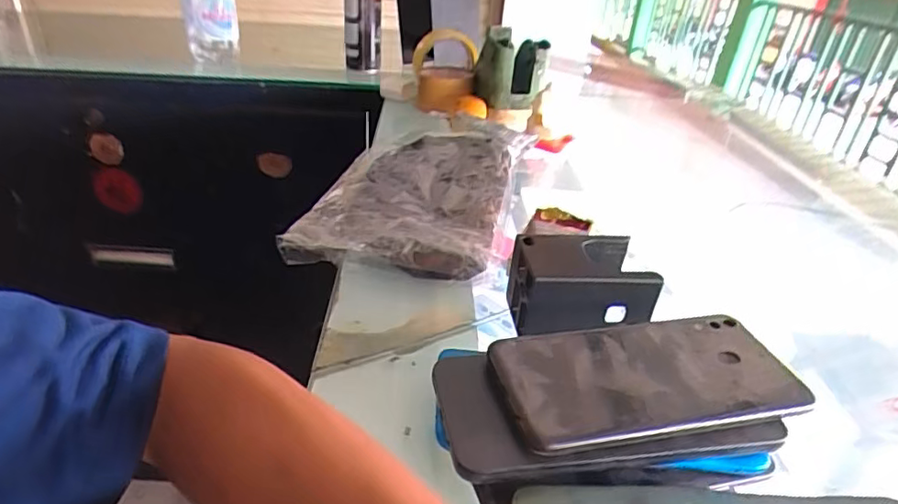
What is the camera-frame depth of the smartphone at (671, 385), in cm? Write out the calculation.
Edge pixels: (503, 404), (778, 357)
Physical size across the view: about 14.3 cm
Size in pixels = sqrt((778 - 503)^2 + (404 - 357)^2) = 279 px
Focal length: about 560 px
Depth = focal length * physical size / size in pixels = 560 * 14.3 / 279 = 28.7 cm
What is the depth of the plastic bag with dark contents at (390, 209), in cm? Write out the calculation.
Edge pixels: (281, 234), (495, 255)
Physical size across the view: about 21.0 cm
Size in pixels = sqrt((495 - 281)^2 + (255 - 234)^2) = 215 px
Depth = focal length * physical size / size in pixels = 560 * 21.0 / 215 = 54.7 cm
